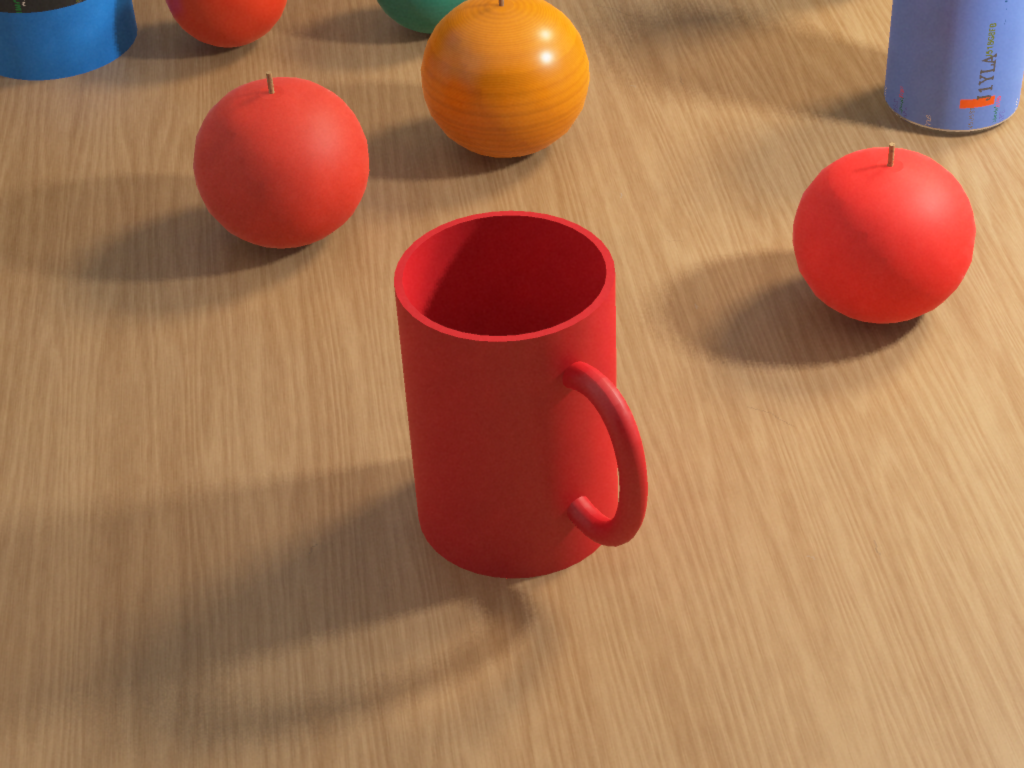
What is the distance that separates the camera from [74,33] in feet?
3.24

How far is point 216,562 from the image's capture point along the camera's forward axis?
0.71 meters

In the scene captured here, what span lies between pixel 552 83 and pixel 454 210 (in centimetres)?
7.5

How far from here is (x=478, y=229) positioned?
0.69 meters

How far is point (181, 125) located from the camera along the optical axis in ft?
3.14

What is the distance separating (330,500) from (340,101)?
208 millimetres

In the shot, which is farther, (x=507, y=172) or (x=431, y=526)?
(x=507, y=172)

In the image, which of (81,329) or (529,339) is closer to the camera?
(529,339)

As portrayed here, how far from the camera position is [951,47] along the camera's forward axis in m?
0.89

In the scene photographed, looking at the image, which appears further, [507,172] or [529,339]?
[507,172]

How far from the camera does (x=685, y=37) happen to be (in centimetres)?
100.5

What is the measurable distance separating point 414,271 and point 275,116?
182 mm

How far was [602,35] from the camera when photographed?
1.01 m

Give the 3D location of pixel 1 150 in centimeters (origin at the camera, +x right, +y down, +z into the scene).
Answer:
(-25.8, -11.8, 94.7)

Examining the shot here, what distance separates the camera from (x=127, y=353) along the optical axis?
2.668ft

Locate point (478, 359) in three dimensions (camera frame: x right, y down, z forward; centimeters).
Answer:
(-1.1, -0.8, 63.2)

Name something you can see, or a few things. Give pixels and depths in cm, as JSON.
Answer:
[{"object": "mug", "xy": [516, 397], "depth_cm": 64.2}]

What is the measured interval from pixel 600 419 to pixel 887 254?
163mm
